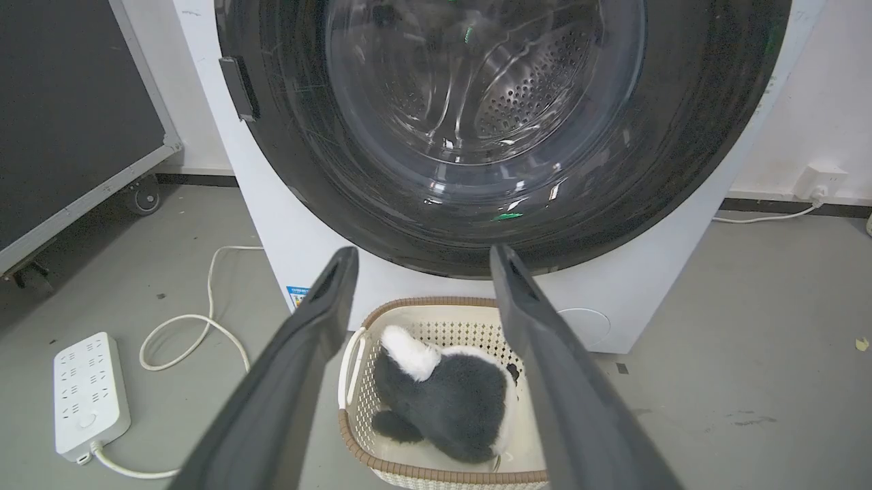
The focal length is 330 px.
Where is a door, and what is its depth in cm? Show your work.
Pixel: (681, 136)
Opposite edges: (255, 139), (737, 139)
Size in the image = 737 − 255 = 482 px
Physical size ≈ 47.5 cm
Depth = focal length × physical size / size in the image = 330 × 47.5 / 482 = 32.5 cm
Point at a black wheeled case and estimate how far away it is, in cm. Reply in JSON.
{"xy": [68, 115], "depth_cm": 74.3}
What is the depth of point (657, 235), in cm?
41.3
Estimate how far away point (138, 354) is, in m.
0.632
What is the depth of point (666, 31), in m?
0.283
